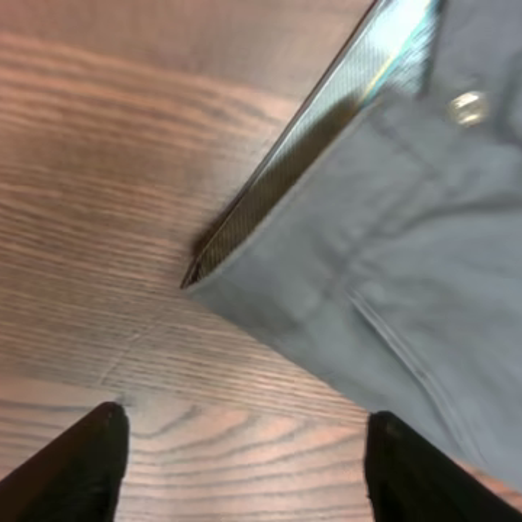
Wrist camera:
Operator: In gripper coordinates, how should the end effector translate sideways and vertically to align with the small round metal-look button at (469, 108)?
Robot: It's 10.8 cm right and 3.9 cm up.
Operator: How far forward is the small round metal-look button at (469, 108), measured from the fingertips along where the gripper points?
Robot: Around 17.0 cm forward.
